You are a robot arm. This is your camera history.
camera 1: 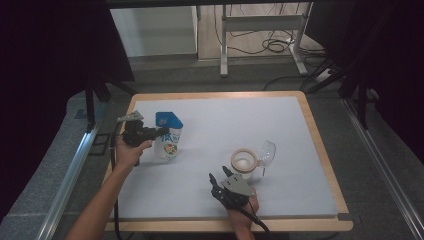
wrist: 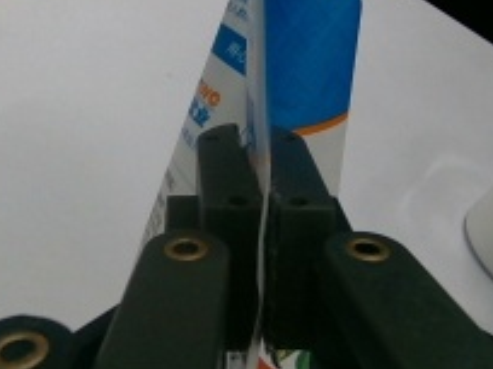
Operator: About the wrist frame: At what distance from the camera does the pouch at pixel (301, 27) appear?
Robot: about 110 mm
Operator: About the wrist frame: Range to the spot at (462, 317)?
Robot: about 66 mm
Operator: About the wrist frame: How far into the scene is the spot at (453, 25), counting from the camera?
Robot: about 551 mm
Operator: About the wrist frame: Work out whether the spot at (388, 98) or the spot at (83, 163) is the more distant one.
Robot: the spot at (388, 98)
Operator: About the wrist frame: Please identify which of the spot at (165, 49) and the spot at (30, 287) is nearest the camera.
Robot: the spot at (30, 287)
